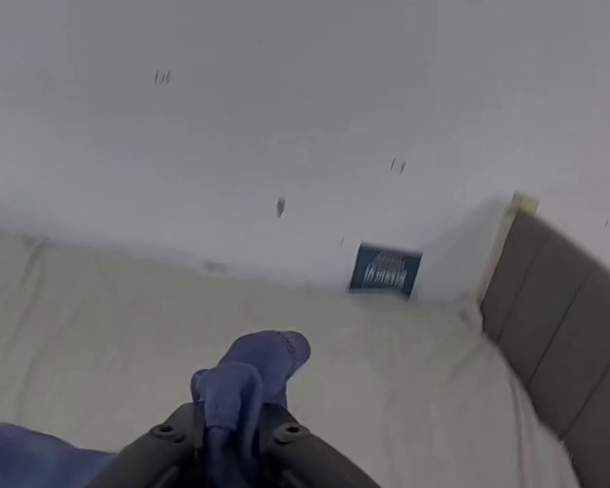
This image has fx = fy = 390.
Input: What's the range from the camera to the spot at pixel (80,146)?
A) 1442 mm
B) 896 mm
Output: B)
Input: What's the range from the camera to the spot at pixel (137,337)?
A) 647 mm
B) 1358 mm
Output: A)
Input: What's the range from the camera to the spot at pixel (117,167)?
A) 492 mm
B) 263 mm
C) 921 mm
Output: C)
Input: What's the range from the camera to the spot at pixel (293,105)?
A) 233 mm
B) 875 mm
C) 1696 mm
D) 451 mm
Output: B)
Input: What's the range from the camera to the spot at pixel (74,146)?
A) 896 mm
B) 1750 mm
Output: A)
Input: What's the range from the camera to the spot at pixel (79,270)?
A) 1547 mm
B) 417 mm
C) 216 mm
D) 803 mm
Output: D)
